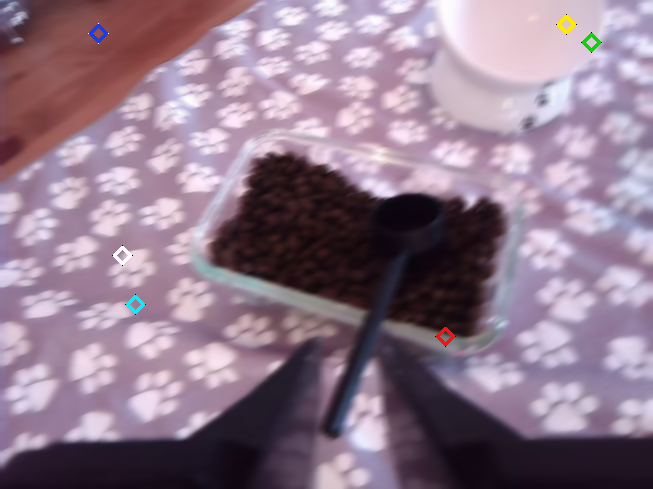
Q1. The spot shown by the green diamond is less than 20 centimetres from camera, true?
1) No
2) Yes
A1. 1

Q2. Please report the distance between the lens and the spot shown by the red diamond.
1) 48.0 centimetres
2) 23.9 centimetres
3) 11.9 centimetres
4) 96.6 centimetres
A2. 2

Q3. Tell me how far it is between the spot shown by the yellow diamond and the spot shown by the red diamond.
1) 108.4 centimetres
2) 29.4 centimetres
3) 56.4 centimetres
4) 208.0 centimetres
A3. 2

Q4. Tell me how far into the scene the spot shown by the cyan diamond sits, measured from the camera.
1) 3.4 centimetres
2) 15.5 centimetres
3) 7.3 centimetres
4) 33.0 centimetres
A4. 4

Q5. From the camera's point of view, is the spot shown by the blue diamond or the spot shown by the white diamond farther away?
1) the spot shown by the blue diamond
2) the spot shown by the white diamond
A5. 1

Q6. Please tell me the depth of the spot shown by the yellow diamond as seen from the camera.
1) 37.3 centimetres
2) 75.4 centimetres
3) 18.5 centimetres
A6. 1

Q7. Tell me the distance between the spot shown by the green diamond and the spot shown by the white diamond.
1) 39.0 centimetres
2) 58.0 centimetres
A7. 1

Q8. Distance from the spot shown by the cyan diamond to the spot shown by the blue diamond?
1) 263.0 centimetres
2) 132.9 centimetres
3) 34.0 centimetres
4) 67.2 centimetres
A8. 3

